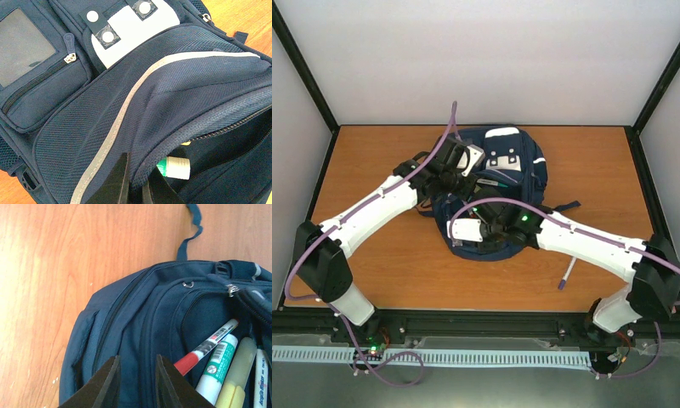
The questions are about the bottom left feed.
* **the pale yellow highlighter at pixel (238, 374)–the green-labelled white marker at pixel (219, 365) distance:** 4.1 centimeters
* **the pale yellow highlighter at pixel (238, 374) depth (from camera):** 19.1 centimeters
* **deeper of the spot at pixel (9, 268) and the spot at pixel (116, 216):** The spot at pixel (116, 216)
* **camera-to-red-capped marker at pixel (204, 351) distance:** 16.1 centimeters
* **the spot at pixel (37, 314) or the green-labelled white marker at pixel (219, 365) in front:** The green-labelled white marker at pixel (219, 365)
